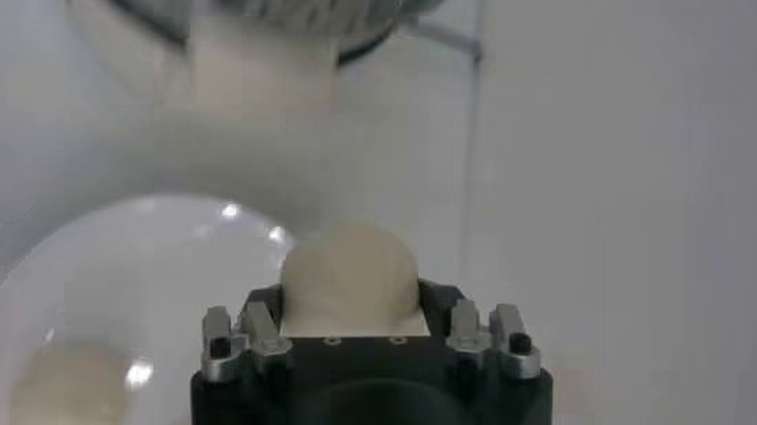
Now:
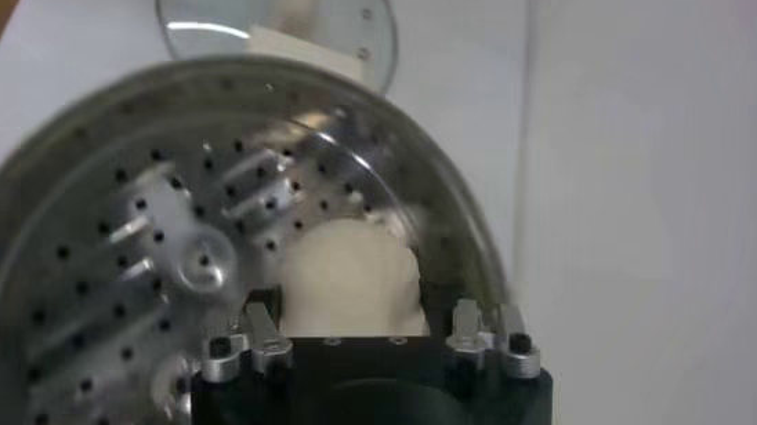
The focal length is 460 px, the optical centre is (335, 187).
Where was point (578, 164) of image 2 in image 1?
out of view
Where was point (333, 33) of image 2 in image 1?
out of view
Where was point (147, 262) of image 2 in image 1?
out of view
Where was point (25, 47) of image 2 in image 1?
out of view
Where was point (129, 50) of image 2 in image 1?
out of view
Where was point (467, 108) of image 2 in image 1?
out of view
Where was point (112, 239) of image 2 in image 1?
out of view
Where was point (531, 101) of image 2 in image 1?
out of view
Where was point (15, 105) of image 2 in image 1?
out of view
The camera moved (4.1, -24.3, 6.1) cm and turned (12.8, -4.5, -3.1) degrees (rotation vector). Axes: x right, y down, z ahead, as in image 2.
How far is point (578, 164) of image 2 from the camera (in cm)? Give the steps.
In image 1: out of view, so can't triangulate
Depth by eye ~ 54.2 cm
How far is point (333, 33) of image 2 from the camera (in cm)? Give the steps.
In image 1: out of view, so can't triangulate
Depth by eye ~ 53.9 cm
